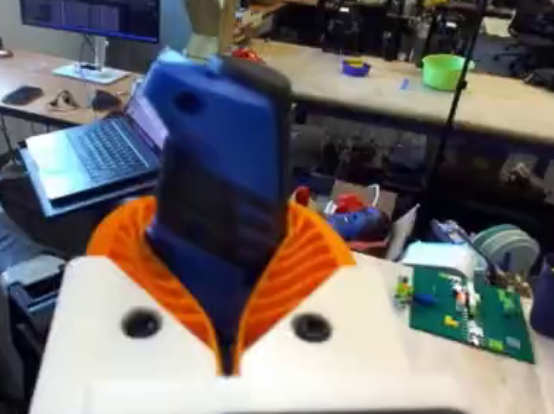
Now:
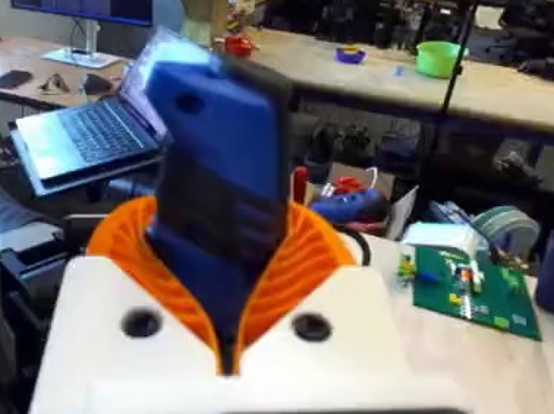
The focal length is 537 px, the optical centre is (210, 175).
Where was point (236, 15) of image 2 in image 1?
[243, 28]
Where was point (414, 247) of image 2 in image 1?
[411, 268]
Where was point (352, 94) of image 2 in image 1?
[358, 107]
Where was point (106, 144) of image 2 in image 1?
[112, 164]
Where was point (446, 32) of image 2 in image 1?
[452, 45]
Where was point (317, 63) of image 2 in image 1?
[323, 76]
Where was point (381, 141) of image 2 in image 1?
[389, 152]
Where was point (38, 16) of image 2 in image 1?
[49, 32]
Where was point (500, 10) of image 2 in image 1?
[508, 21]
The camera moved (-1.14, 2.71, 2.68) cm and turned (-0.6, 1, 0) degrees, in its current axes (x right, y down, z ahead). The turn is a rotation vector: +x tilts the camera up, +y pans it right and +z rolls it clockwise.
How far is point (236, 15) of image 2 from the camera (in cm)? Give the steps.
In image 1: (243, 28)
Lens distortion: small
Corrected for the turn = (243, 28) rotated by (0.6, -1, 0) degrees = (234, 22)
Disparity in y = 22 - 15 = 7 px, too small to triangulate
Depth: about 259.2 cm
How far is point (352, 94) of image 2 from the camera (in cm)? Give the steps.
In image 1: (358, 107)
Lens distortion: small
Corrected for the turn = (358, 107) rotated by (0.6, -1, 0) degrees = (348, 102)
Disparity in y = 102 - 94 = 8 px, too small to triangulate
Depth: about 205.6 cm
